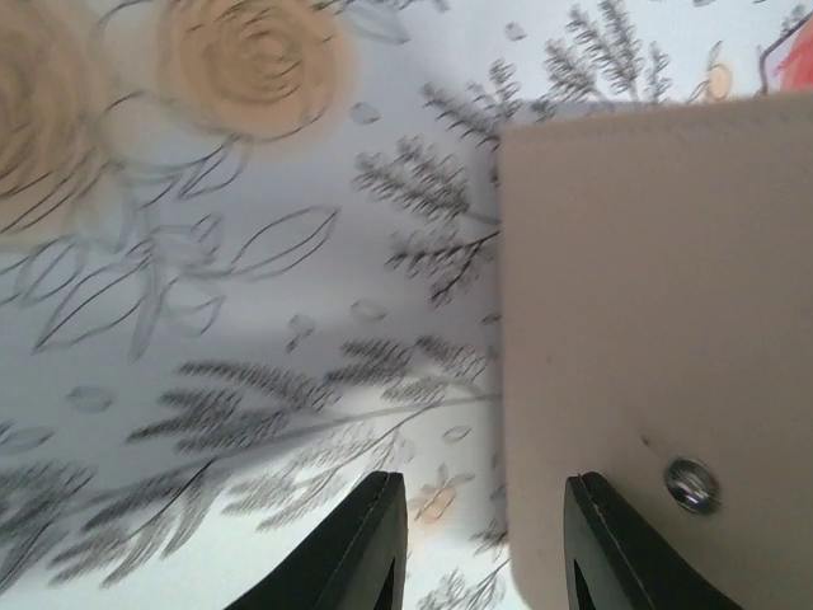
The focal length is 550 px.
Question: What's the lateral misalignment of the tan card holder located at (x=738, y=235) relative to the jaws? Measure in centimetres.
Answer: The side-to-side move that centers the gripper on the tan card holder located at (x=738, y=235) is 3.0 centimetres to the right.

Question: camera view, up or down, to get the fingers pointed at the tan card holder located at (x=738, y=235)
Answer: To line up on the tan card holder located at (x=738, y=235), the camera view shows the gripper should go up.

